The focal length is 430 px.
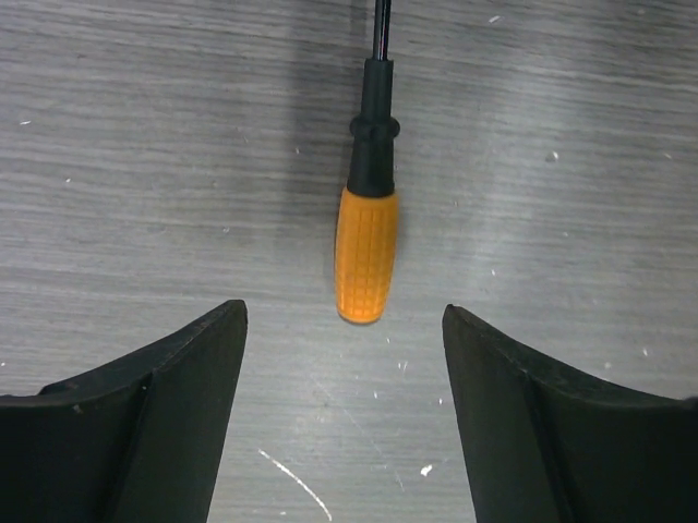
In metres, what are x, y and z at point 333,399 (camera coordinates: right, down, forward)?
(-0.008, 0.069, 0.215)

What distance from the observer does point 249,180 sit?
157 millimetres

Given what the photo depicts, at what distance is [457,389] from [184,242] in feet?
0.38

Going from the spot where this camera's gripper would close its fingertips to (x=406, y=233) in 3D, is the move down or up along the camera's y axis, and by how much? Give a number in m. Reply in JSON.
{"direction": "up", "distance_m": 0.029}

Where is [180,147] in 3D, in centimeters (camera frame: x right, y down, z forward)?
(-6.0, -4.1, 15.0)

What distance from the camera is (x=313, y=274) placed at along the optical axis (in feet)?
0.58

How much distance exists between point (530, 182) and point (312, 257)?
9.0 centimetres

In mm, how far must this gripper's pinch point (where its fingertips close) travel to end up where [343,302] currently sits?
17

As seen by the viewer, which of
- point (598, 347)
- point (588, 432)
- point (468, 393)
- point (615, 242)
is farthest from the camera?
point (598, 347)

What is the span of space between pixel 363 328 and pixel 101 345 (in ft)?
0.39

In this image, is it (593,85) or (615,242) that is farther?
(615,242)

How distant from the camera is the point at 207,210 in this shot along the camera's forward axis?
0.16 metres

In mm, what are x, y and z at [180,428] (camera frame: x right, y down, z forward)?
(-37, 36, 93)

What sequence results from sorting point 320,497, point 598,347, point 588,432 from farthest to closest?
point 320,497, point 598,347, point 588,432

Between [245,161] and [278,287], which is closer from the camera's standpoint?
[245,161]

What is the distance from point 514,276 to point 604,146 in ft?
0.20

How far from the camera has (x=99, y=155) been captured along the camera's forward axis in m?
0.15

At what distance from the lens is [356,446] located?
233 millimetres

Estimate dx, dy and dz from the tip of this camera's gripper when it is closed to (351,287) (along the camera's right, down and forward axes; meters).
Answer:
(0.003, -0.008, 0.011)

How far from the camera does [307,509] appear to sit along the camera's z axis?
10.22 inches

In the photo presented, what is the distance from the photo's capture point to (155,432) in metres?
0.08

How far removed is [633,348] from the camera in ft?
0.68

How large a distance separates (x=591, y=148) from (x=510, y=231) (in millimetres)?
42

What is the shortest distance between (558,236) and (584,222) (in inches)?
0.43

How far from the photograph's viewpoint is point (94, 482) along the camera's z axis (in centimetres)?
6.4

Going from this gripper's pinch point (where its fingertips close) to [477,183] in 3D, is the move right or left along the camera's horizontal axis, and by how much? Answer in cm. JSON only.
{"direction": "right", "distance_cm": 5.1}

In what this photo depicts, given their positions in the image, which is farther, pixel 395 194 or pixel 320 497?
pixel 320 497
